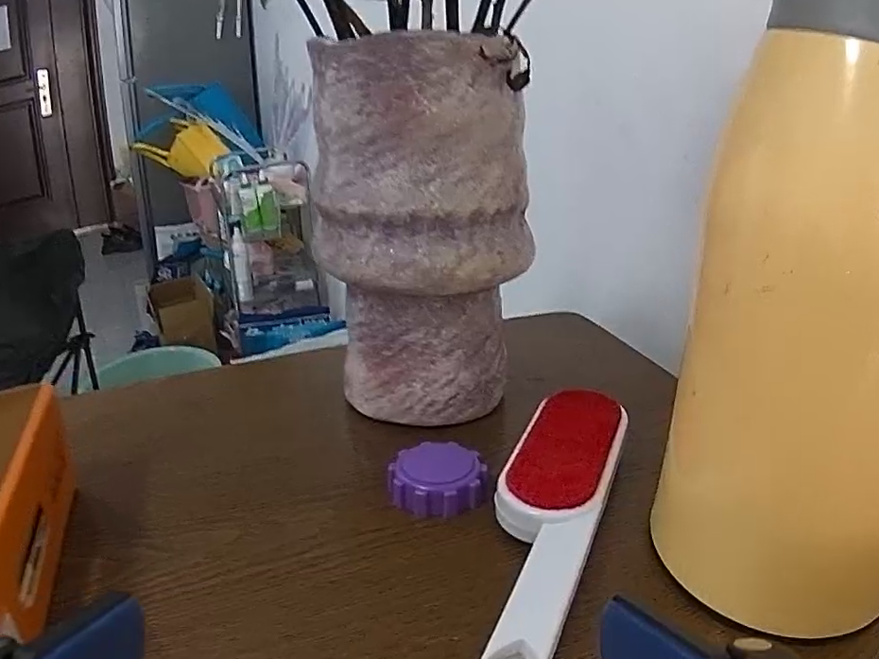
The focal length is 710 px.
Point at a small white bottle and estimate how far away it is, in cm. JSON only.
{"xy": [238, 243], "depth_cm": 190.4}
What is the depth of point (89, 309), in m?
3.060
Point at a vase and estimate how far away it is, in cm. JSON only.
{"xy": [422, 196], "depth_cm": 36.3}
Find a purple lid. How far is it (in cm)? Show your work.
Location: (432, 477)
Opposite edges: (387, 480), (488, 480)
Apparent size = 488 - 387 = 101 px
Physical size ≈ 5.4 cm
Distance = focal length · physical size / apparent size = 710 · 5.4 / 101 = 38.0 cm
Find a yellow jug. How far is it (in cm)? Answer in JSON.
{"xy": [853, 281], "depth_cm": 20.0}
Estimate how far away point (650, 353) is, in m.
0.617
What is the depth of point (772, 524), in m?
0.257
